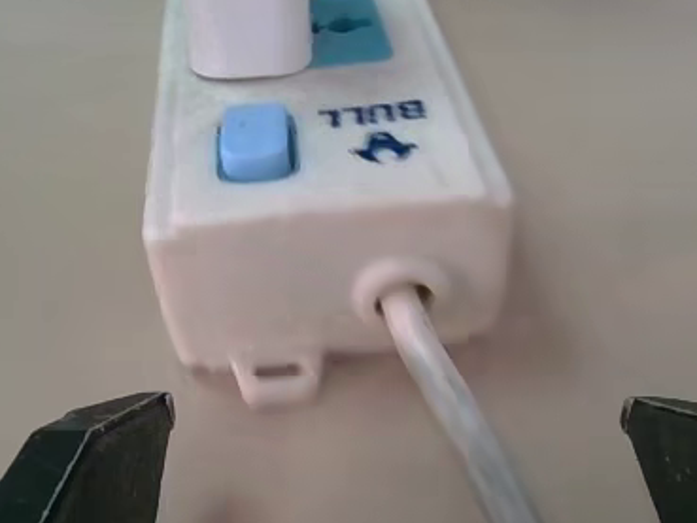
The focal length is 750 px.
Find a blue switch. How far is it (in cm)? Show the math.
Pixel: (250, 144)
Endpoints: (218, 145), (295, 140)
Size in the image = √((295 - 218)² + (145 - 140)²) = 77 px
Physical size ≈ 1.2 cm
Depth = focal length × physical size / size in the image = 750 × 1.2 / 77 = 11.7 cm
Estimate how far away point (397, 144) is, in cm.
12.2
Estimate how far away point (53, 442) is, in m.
0.074
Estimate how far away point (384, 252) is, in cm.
11.6
